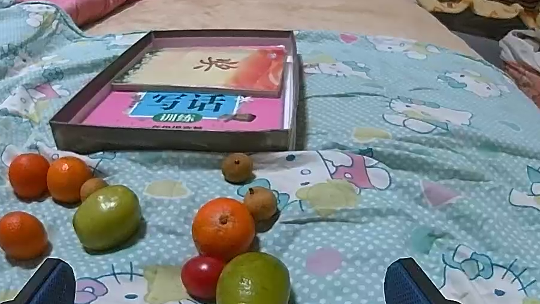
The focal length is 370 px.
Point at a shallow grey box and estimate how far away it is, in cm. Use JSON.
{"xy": [174, 137], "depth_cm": 30.0}
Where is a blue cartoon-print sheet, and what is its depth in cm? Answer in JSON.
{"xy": [450, 164], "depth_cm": 27.5}
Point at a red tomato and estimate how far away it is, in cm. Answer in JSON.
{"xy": [202, 275], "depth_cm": 20.8}
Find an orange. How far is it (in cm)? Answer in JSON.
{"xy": [223, 227], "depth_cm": 22.4}
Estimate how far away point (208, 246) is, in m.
0.224
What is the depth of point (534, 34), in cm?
112.0
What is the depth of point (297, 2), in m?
0.862
